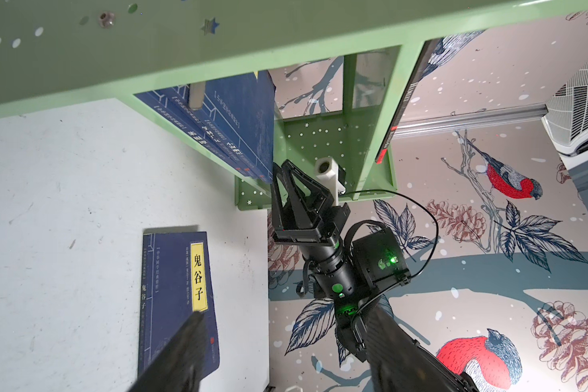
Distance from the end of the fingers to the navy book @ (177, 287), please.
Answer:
313 millimetres
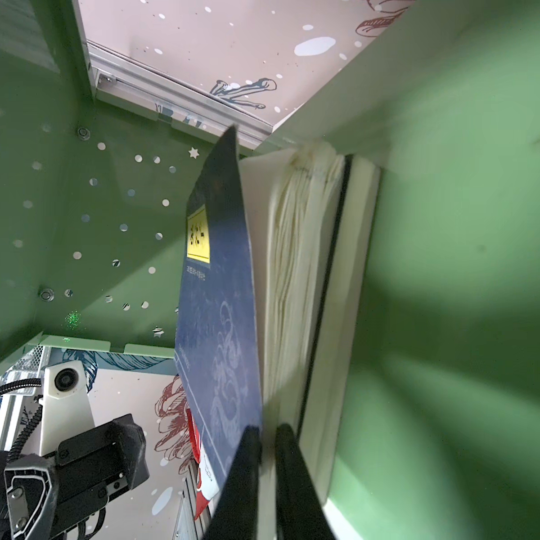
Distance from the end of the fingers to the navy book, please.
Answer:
58 millimetres
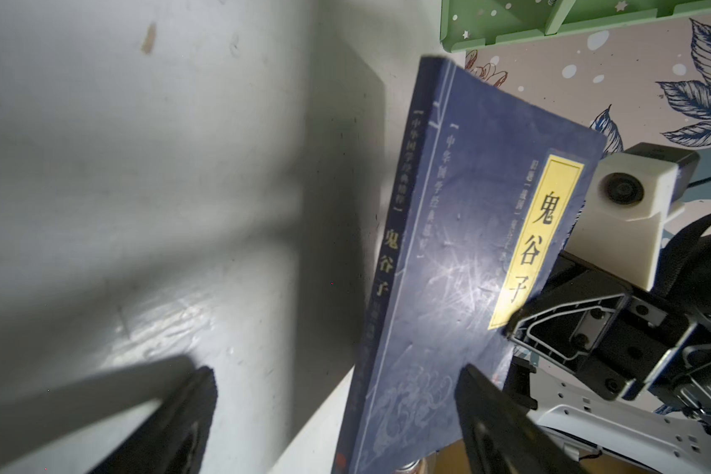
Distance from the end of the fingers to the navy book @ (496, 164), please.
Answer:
104 millimetres
